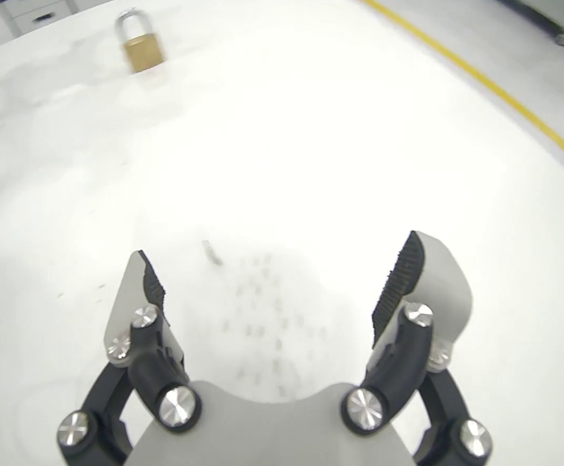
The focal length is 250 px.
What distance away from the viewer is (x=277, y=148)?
260mm

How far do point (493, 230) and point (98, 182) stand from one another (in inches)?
14.99

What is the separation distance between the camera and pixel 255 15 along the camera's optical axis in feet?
1.221

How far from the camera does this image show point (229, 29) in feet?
1.158

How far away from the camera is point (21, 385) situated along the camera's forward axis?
0.162 metres

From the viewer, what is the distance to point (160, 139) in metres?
0.261

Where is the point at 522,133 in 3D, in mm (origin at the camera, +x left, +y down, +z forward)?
(-280, -115, 287)

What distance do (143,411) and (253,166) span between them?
0.725 ft

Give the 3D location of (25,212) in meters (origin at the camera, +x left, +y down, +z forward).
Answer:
(0.256, -0.021, 0.220)

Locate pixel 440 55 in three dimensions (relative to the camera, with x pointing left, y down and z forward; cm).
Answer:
(-100.9, -111.9, 157.1)

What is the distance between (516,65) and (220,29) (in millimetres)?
2205

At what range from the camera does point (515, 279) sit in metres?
0.212

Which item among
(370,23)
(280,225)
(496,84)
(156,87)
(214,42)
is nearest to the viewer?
(280,225)

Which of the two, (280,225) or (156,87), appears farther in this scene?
(156,87)

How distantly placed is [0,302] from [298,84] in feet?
1.247

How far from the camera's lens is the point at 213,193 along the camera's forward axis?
0.234m

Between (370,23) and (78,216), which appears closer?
(78,216)

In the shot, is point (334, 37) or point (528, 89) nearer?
point (334, 37)

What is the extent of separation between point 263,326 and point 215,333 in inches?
1.43

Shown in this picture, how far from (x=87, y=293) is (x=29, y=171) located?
0.561 feet

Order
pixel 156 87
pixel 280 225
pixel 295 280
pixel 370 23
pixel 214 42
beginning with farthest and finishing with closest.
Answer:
pixel 370 23, pixel 214 42, pixel 156 87, pixel 280 225, pixel 295 280

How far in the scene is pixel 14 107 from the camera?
0.921ft

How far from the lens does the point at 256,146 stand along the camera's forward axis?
0.854ft
